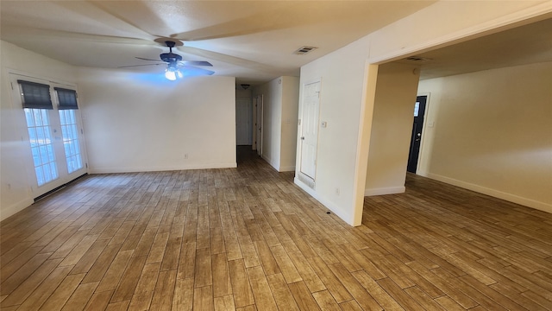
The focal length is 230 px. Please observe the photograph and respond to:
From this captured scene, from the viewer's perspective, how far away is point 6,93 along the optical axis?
323cm

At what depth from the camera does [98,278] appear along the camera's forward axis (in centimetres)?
210

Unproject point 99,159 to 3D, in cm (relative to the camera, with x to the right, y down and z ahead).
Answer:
(-417, 9, 539)

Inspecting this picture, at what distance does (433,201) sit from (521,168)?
1.66m

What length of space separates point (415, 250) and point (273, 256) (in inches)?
64.0

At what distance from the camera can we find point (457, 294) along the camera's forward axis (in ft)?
6.48

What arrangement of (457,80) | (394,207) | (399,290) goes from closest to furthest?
(399,290), (394,207), (457,80)

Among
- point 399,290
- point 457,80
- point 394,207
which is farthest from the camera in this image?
point 457,80

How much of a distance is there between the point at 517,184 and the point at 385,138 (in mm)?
2433

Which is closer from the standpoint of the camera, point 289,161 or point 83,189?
point 83,189

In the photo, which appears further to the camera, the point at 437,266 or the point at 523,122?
the point at 523,122

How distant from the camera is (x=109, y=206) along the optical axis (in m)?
3.62

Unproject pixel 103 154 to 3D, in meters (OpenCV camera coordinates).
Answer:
(-4.08, -0.03, 5.39)

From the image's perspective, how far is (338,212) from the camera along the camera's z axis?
344 cm

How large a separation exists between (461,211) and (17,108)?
7.03 meters

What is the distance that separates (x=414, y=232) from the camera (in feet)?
9.80

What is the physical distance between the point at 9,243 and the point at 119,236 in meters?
1.12

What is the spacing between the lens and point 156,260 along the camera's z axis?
2365mm

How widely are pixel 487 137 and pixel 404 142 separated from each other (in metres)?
1.71

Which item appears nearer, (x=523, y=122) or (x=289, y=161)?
(x=523, y=122)

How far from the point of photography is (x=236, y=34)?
2652 mm

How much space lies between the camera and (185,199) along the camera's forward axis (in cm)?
398

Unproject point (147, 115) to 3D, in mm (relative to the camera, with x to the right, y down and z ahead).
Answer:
(-3108, -973, 5543)
